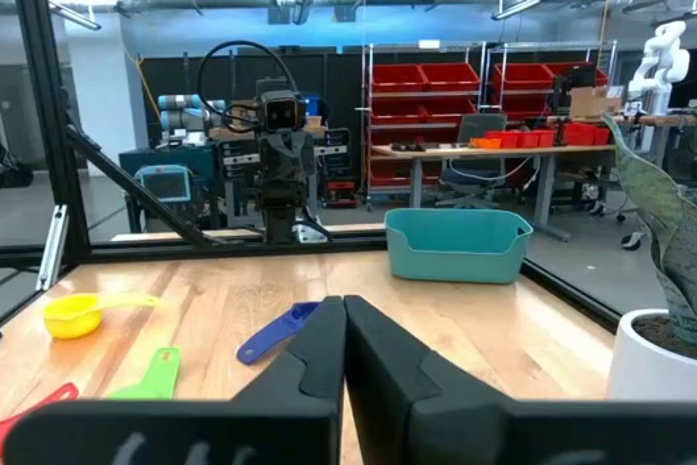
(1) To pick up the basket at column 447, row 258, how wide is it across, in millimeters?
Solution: 184 millimeters.
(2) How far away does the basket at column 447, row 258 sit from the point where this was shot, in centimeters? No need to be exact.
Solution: 59 centimeters.
